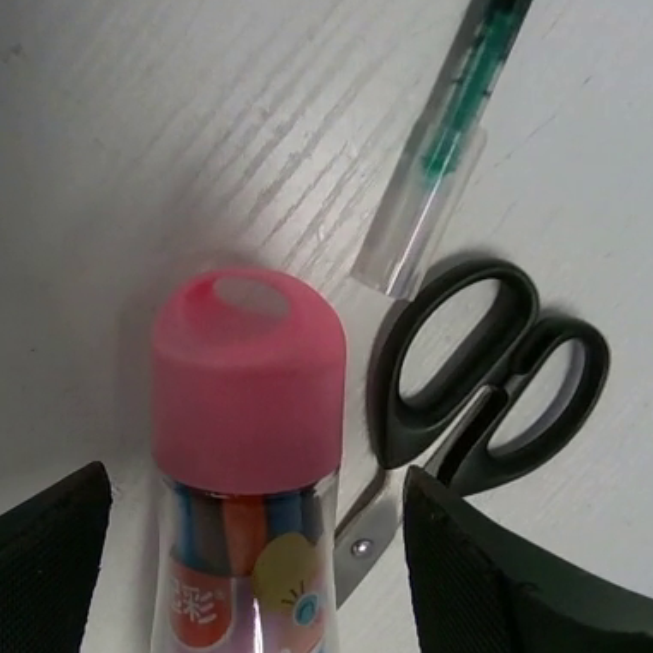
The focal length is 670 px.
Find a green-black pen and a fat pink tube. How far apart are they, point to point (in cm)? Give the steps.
Green-black pen: at (448, 136), depth ≈ 15.3 cm
Fat pink tube: at (247, 650), depth ≈ 15.0 cm
Gap across the image ≈ 12.5 cm
Depth gap = 15.3 - 15.0 = 0.3 cm
Distance = √(gap across the image² + depth gap²) = √(12.5² + 0.3²) = 12.5 cm
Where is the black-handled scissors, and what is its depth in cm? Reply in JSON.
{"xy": [487, 384], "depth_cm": 18.1}
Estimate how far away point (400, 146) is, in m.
0.156
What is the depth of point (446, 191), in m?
0.161
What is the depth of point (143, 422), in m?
0.169
